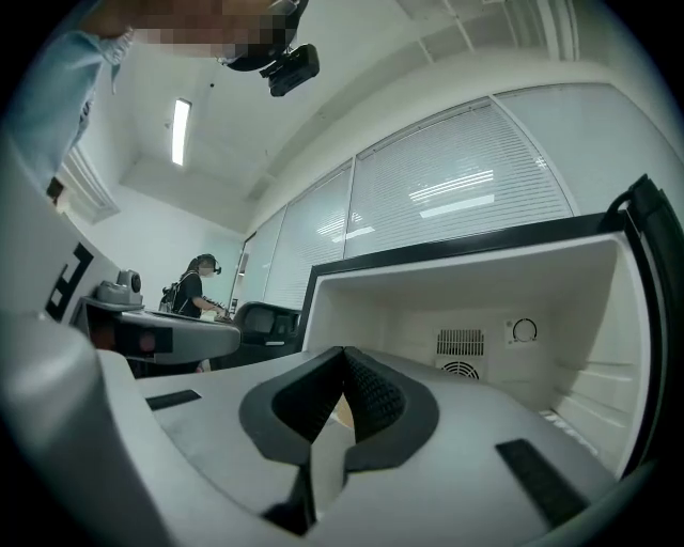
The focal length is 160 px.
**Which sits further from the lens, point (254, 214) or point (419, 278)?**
point (254, 214)

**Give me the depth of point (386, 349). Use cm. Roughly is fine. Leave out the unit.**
34

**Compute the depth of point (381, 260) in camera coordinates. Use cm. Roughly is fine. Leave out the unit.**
19

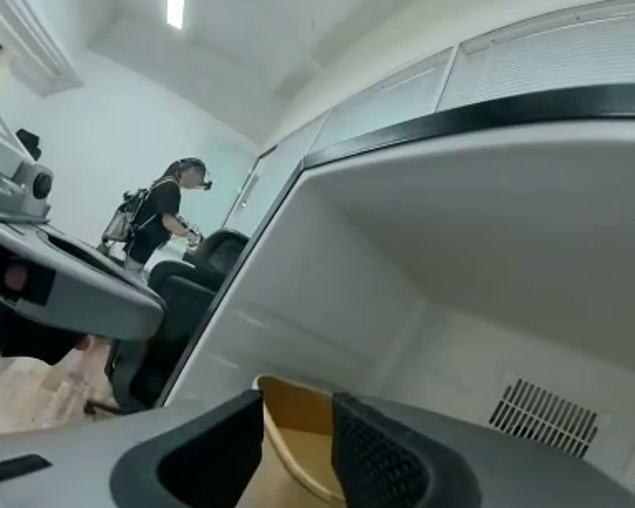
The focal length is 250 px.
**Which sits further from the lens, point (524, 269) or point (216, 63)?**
point (216, 63)

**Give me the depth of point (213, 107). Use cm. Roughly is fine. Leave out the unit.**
295

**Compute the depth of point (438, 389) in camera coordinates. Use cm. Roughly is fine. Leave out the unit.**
22

